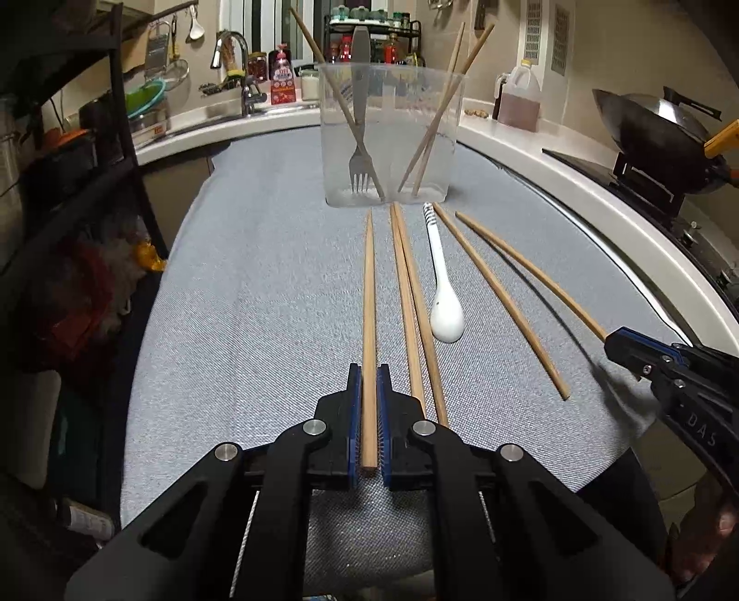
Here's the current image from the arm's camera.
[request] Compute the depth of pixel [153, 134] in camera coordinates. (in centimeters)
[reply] 73.5 centimeters
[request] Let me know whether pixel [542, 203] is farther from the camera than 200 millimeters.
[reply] Yes
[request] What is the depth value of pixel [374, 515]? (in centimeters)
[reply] 9.7 centimeters
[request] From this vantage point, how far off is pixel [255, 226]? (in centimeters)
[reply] 26.2 centimeters
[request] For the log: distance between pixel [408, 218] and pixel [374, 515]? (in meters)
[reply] 0.255 meters
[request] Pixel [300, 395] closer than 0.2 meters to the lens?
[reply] Yes
